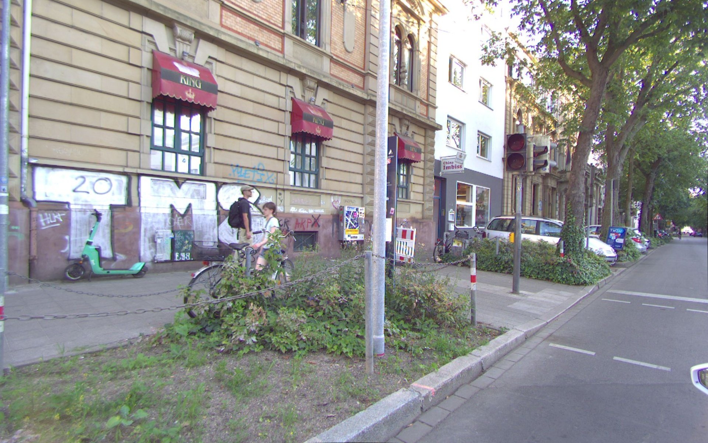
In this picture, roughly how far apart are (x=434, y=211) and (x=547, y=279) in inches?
343

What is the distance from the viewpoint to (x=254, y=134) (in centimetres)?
913

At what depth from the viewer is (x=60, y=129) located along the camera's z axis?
6260 millimetres

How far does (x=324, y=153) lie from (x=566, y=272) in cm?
724

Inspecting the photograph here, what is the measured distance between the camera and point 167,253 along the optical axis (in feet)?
24.8

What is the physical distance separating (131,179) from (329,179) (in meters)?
5.42

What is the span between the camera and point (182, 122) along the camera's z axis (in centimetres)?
791

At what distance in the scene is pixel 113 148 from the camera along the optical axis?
6826 mm

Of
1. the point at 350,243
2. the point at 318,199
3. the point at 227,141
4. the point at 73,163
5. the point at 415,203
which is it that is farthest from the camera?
the point at 415,203

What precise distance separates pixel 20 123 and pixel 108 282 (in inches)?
110

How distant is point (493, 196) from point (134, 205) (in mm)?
18827

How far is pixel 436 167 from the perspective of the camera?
16142 millimetres

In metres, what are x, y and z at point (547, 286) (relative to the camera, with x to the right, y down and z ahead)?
(4.39, 1.37, 8.34)

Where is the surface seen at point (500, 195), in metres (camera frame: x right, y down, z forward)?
(8.72, -1.66, 21.99)

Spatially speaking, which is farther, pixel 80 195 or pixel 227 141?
pixel 227 141

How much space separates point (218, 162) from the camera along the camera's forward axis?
8409mm

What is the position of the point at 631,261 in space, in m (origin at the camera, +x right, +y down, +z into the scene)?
(11.18, 1.46, 14.74)

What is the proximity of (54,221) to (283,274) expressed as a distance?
4312 mm

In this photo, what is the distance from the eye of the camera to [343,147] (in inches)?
457

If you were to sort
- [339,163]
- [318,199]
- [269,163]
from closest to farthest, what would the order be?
[269,163] < [318,199] < [339,163]

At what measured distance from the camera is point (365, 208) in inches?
481

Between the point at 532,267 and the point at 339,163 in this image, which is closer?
the point at 532,267

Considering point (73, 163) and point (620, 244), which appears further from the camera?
point (620, 244)
